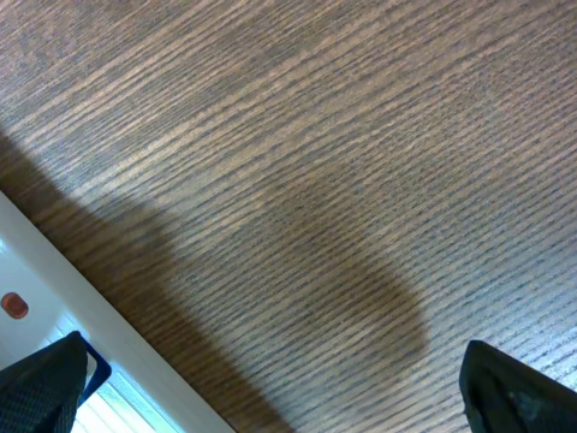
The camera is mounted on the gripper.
point column 97, row 113 depth (inches): 4.6
depth margin point column 343, row 300 over point column 501, row 414 (inches): 1.2
point column 314, row 76 distance to camera (inches): 4.4
point column 501, row 182 observed depth (inches): 4.3
point column 317, row 243 distance from lens (inches): 4.4
depth reading for point column 134, row 181 (inches): 4.6
